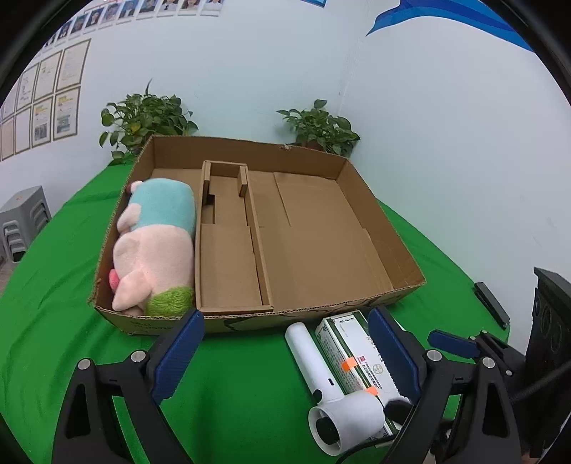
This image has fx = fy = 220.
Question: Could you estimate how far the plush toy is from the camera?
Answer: 22.7cm

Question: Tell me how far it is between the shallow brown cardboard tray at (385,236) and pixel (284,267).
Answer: 22.8cm

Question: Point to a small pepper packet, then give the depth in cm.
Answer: No small pepper packet in view, so I can't say.

